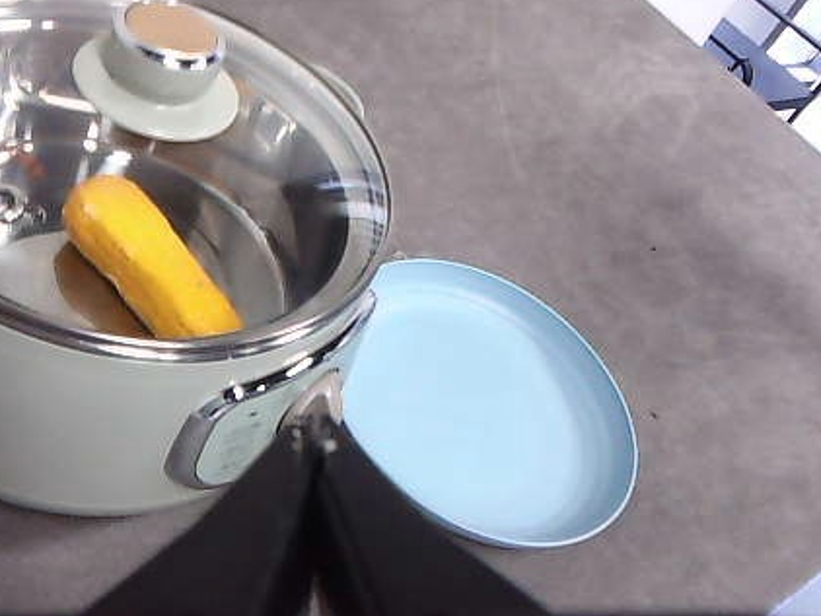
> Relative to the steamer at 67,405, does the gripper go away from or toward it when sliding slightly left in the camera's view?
toward
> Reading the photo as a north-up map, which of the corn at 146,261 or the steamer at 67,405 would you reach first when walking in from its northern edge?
the corn
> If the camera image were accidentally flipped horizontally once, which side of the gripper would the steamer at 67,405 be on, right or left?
right
